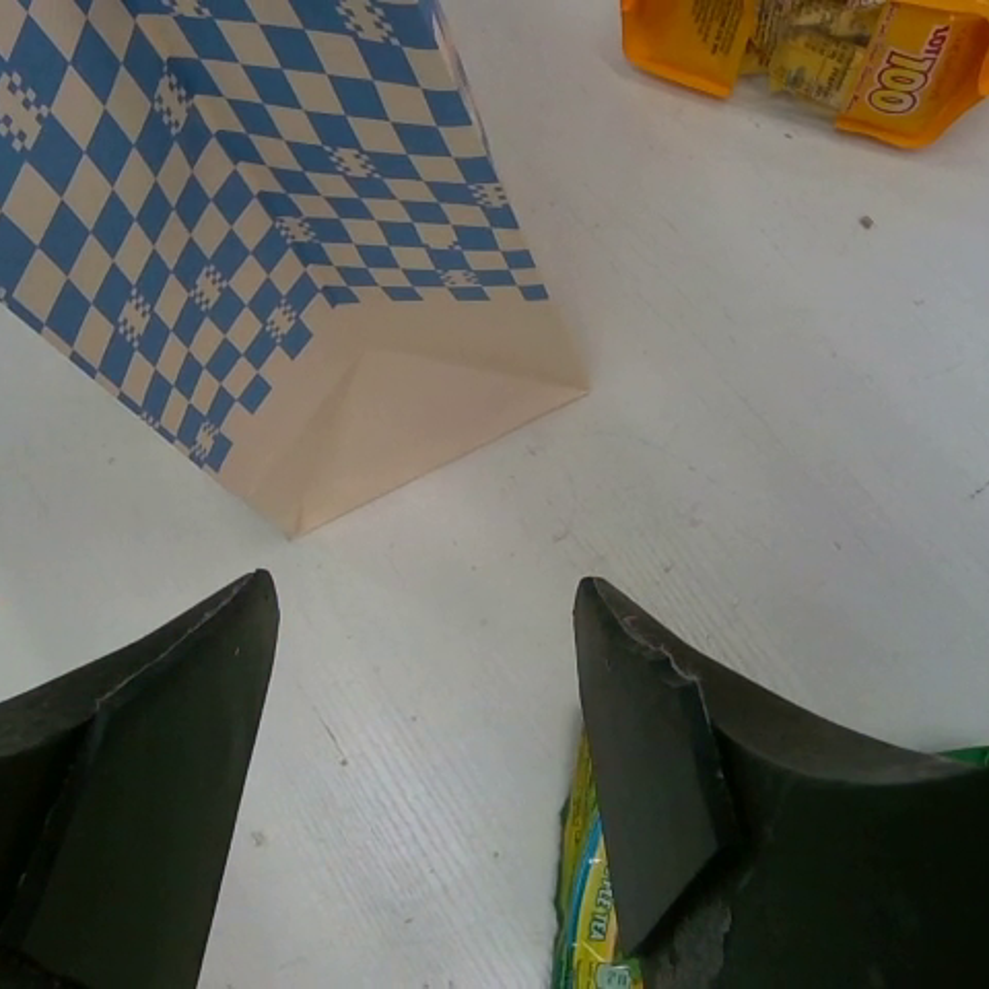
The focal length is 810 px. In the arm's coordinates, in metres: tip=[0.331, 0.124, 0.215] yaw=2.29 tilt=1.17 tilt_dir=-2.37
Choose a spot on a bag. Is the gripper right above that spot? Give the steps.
Bag: at (240, 200)
Going straight down, the gripper lands at: (508, 674)
Offset right in the picture ≈ -0.061 m
Offset up in the picture ≈ 0.120 m
Picture right, in the arm's axes = (cos(yaw), sin(yaw)) = (cos(2.29), sin(2.29)) = (-0.659, 0.752)
Picture up, in the arm's axes = (-sin(yaw), cos(yaw)) = (-0.752, -0.659)
Move = offset right × picture right + offset up × picture up = -0.061 × (-0.659, 0.752) + 0.120 × (-0.752, -0.659) = (-0.050, -0.125) m
Goal = tip + move = (0.331, 0.124) + (-0.050, -0.125) = (0.281, -0.001) m
Length of the move = √((-0.050)² + (-0.125)²) = 0.135 m
Lined up (within 0.02 m)? 0.135 ≥ 0.02, so no
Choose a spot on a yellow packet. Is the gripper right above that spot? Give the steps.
Yellow packet: at (899, 66)
Going straight down, the gripper lands at: (508, 674)
Offset right in the picture ≈ 0.168 m
Offset up in the picture ≈ 0.237 m
Picture right, in the arm's axes = (cos(yaw), sin(yaw)) = (cos(2.29), sin(2.29)) = (-0.659, 0.752)
Picture up, in the arm's axes = (-sin(yaw), cos(yaw)) = (-0.752, -0.659)
Move = offset right × picture right + offset up × picture up = 0.168 × (-0.659, 0.752) + 0.237 × (-0.752, -0.659) = (-0.289, -0.030) m
Goal = tip + move = (0.331, 0.124) + (-0.289, -0.030) = (0.042, 0.094) m
Length of the move = √((-0.289)² + (-0.030)²) = 0.291 m
Lined up (within 0.02 m)? 0.291 ≥ 0.02, so no
